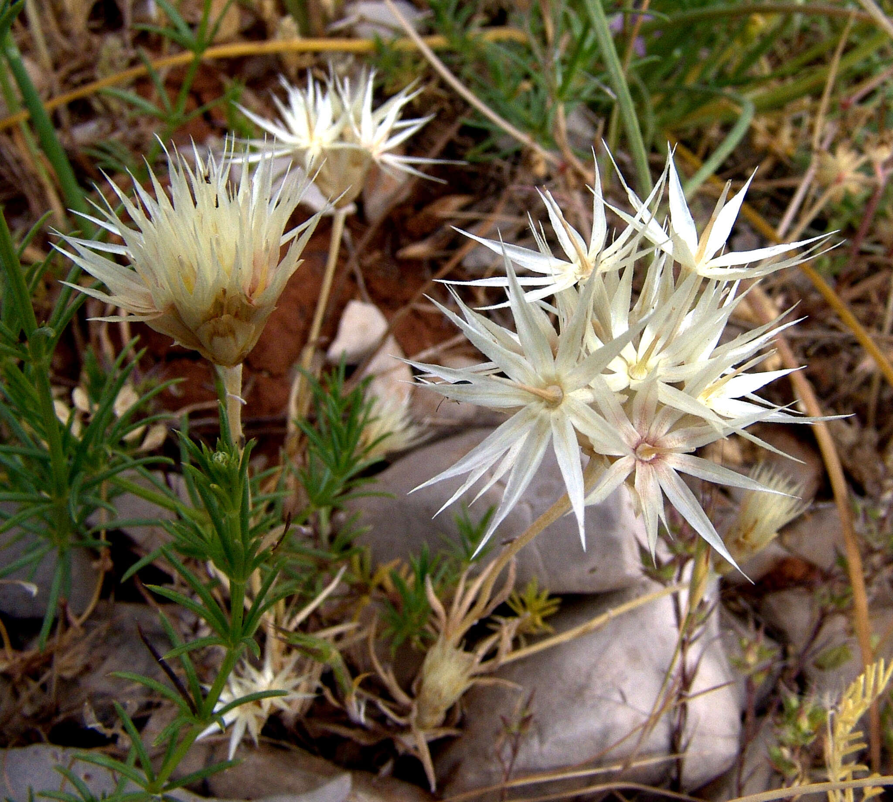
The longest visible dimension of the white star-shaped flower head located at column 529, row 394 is 40 mm.
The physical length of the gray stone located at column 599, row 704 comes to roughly 63 mm.
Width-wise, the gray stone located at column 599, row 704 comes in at 37 mm.
